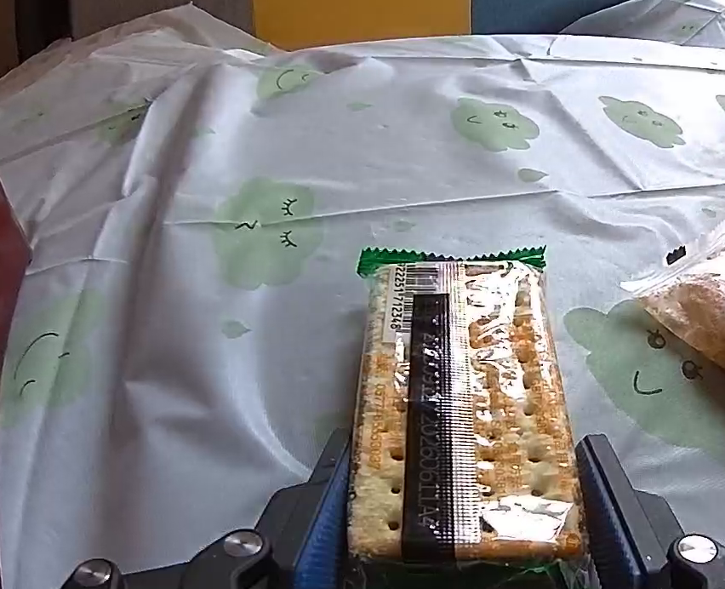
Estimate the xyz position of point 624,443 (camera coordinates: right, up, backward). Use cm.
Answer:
(6.6, -3.9, -11.8)

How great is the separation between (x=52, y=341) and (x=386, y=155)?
16.4 centimetres

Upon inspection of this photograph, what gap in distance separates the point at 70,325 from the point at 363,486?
0.139 meters

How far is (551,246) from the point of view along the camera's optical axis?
0.180 m

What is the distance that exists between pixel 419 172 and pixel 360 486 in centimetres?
15.5

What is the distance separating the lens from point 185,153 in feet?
0.805

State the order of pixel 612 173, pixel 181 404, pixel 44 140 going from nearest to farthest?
pixel 181 404, pixel 612 173, pixel 44 140

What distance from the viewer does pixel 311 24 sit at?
2.691 ft

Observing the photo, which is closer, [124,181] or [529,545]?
[529,545]

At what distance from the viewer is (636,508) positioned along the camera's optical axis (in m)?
0.077

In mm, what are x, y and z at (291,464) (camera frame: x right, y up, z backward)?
(-19, -42, -125)

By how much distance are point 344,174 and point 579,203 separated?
101mm

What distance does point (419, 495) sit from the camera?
0.096 metres

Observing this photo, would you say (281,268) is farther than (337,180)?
No

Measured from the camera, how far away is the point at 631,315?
151 millimetres

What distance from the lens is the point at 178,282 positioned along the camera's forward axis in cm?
17.9

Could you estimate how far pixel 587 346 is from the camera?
0.472ft

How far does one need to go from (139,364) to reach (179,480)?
47mm

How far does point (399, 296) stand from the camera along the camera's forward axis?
5.47 inches

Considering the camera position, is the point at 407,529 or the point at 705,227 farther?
the point at 705,227

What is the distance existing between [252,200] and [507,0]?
0.802 meters

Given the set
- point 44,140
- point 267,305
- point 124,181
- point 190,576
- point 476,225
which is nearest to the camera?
point 190,576

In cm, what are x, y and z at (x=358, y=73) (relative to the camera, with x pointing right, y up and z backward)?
(-0.7, 13.8, -31.0)
